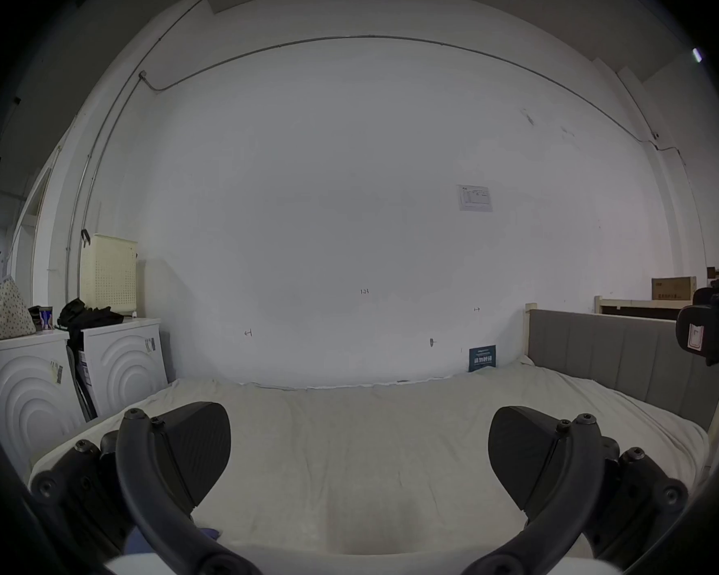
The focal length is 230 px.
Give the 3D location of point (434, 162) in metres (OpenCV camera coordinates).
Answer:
(0.365, -0.612, 0.986)

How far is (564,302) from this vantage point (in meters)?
0.95

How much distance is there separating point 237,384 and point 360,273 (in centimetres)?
81.3

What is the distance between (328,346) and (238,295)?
19.47 inches

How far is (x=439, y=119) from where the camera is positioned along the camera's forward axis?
98.0 centimetres

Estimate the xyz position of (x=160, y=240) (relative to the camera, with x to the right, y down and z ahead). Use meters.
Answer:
(-0.986, -0.237, 0.854)

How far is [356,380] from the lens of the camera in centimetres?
101.3

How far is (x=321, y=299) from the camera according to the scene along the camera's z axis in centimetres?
101.3

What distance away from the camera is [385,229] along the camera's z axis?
996 millimetres

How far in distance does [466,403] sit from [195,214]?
1.44 metres

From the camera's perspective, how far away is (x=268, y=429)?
647 millimetres

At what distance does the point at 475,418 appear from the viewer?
2.001ft

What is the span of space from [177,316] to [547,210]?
6.572 feet

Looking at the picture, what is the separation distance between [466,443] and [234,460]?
65.4 cm

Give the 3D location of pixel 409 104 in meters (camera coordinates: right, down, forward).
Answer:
(0.269, -1.000, 0.984)

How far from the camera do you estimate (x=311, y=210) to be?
3.300 ft

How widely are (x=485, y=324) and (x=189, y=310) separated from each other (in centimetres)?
141.8

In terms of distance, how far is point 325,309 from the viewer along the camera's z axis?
101.3 cm
